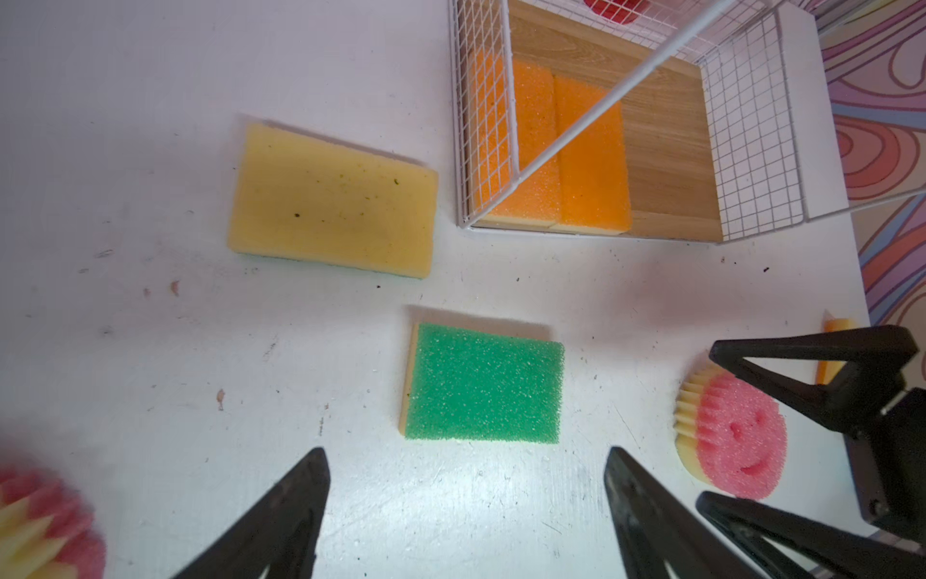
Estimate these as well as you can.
Measured from the camera, the pink smiley sponge near (x=731, y=441) is 27.7 centimetres away.
Width-wise, the yellow sponge near (x=333, y=203) comes in at 7.0 centimetres.
The yellow sponge near (x=333, y=203) sits 19.8 centimetres from the camera.
distance from the yellow sponge near (x=333, y=203) to the pink smiley sponge near (x=731, y=441) is roughly 36.3 centimetres
